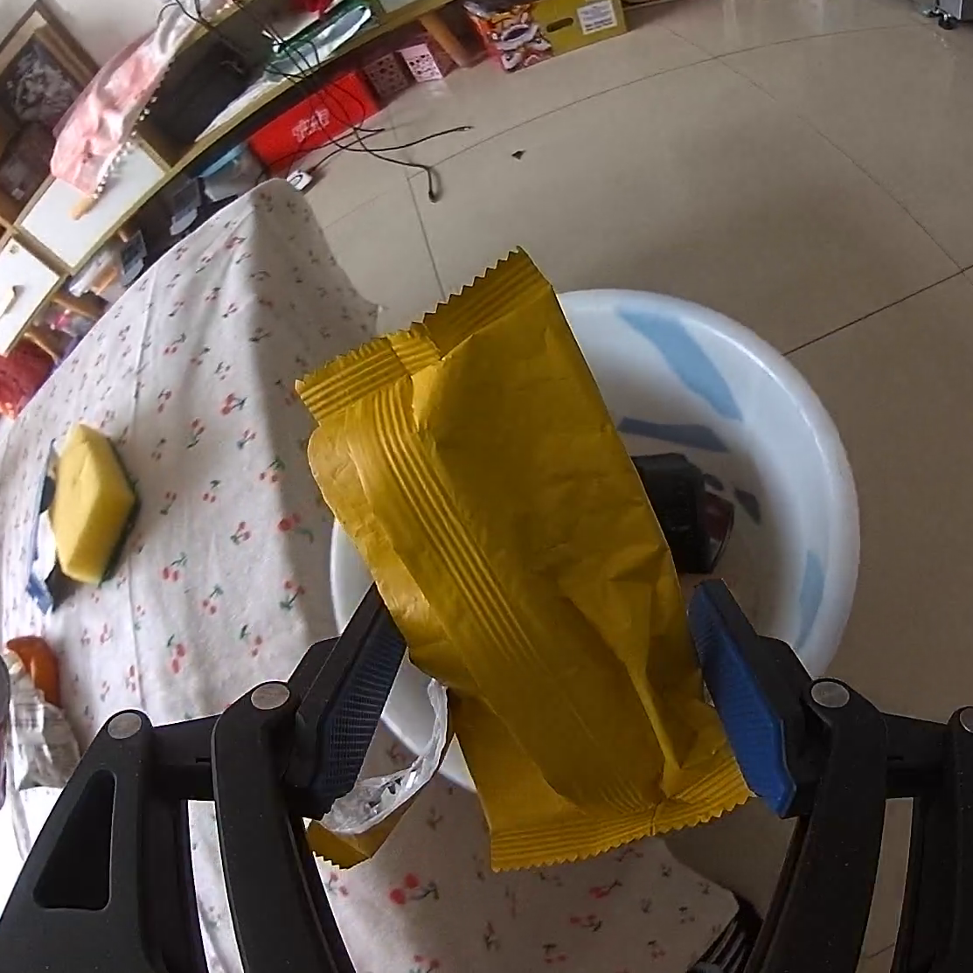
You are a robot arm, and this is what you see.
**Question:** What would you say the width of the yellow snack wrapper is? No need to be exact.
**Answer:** 5 cm

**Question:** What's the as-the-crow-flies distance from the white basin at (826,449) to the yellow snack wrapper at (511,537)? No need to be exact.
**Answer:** 12 cm

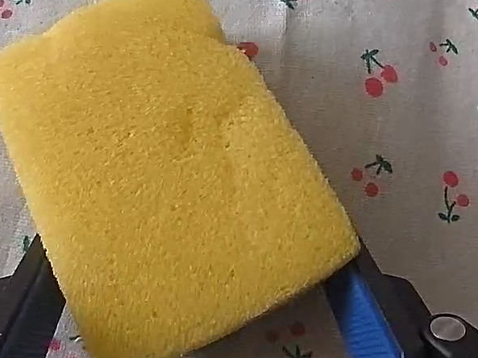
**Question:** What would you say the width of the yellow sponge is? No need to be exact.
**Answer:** 6 cm

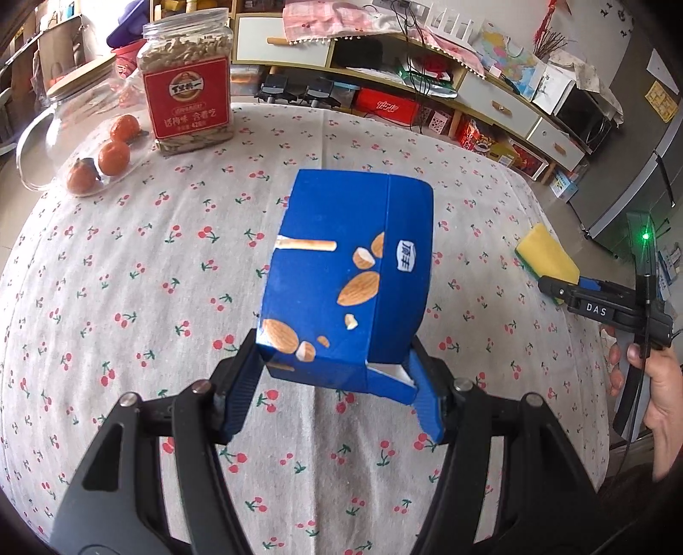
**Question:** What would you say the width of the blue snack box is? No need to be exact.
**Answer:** 7 cm

